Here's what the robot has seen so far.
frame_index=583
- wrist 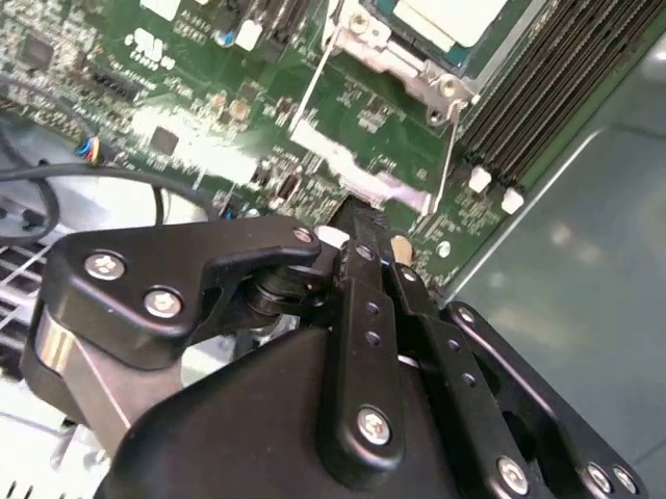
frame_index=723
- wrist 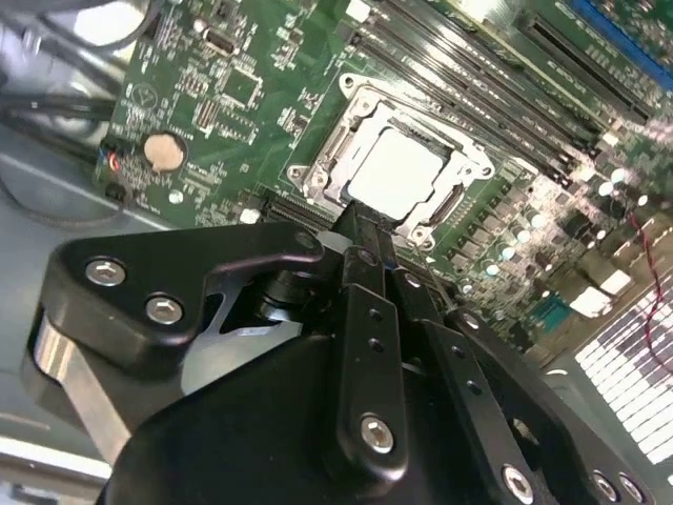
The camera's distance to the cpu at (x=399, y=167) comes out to nine inches.
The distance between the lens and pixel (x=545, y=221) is ten inches.
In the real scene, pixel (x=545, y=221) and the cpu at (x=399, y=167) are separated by four inches, point to point.
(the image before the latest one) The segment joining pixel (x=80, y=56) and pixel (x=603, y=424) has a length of nine inches.
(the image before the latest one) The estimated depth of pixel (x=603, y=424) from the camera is five inches.
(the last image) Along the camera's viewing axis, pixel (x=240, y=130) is nine inches out.
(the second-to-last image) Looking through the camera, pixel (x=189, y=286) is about three inches away.
